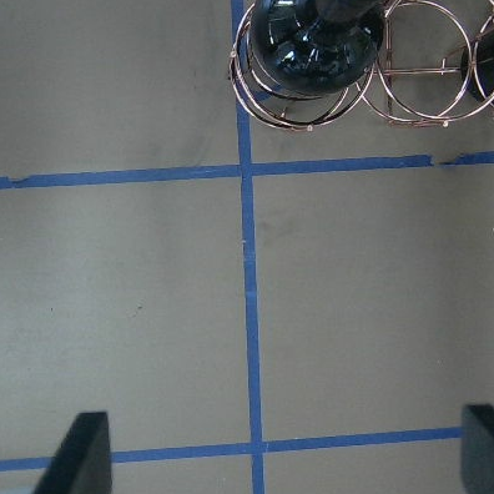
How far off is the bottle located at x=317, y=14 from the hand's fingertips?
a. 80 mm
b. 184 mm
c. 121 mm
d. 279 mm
b

